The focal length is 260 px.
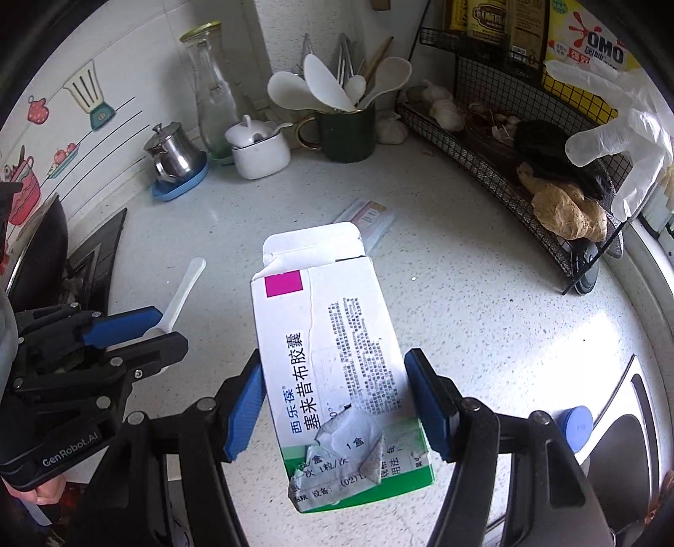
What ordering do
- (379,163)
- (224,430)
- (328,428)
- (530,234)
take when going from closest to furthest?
(224,430) < (328,428) < (530,234) < (379,163)

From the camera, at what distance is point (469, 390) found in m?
0.194

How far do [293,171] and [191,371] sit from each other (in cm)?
31.3

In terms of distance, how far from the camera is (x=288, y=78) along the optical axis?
0.280 metres

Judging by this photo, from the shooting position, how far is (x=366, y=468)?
3.08 inches

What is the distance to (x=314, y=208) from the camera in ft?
1.045

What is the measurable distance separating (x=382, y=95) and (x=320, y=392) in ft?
1.442

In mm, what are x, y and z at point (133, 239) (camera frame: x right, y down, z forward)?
(-379, -84, 354)

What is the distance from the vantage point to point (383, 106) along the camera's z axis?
0.352 m

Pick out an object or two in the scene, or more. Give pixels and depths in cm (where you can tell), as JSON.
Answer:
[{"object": "torn white-and-green medicine box", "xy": [319, 303], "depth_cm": 11.3}, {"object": "sink", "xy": [632, 420]}]

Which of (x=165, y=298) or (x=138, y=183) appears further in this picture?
(x=138, y=183)

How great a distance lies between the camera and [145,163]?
15.98 inches

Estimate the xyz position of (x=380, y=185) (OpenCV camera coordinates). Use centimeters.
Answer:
(5.5, -13.5, 32.7)

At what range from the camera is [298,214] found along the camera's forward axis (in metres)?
0.317

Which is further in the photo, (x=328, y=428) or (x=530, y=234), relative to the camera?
(x=530, y=234)

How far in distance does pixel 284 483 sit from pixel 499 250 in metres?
0.331

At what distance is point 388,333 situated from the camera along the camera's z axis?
0.360 feet

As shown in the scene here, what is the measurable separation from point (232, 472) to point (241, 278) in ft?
0.692
